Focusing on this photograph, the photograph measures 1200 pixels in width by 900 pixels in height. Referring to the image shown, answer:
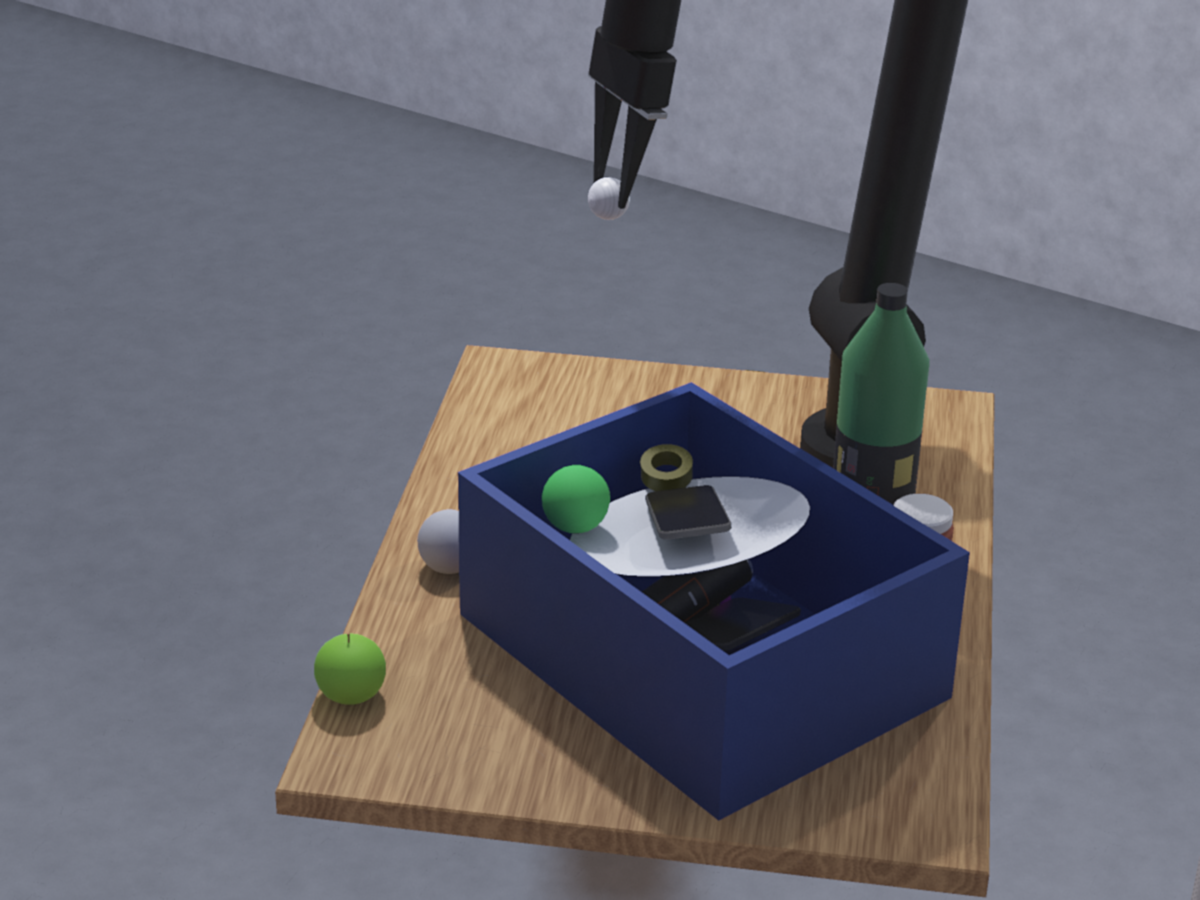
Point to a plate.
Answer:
(749, 535)

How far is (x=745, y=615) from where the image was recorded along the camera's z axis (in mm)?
2206

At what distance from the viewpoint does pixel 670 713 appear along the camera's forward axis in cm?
205.2

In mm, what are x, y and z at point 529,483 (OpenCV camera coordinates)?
(-70, 33, 2273)

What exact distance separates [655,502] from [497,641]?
21.0cm

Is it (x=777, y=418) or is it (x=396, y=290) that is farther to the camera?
(x=396, y=290)

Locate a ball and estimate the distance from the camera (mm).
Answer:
(440,542), 2330 mm

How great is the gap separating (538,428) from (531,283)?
2.364 metres

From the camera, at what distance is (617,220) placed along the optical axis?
5248 mm

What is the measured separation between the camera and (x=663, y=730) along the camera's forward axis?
207.0cm

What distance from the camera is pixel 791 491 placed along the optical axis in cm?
224.7

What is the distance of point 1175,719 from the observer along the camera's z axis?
3687 millimetres

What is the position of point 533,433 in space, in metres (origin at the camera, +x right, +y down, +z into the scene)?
(-0.077, -0.019, 2.619)

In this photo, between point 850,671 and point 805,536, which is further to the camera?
point 805,536

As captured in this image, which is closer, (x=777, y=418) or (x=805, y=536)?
(x=805, y=536)

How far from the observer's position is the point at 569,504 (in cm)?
220.2

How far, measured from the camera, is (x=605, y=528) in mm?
2259

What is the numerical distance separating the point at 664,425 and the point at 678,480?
8.8cm

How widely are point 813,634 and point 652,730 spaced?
183 mm
